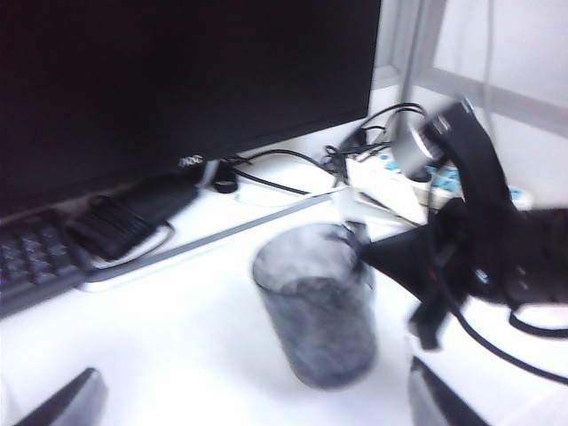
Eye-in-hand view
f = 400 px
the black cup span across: 7.1 centimeters
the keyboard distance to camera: 40.0 centimeters
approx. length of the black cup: 12.8 centimeters
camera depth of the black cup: 25.1 centimeters
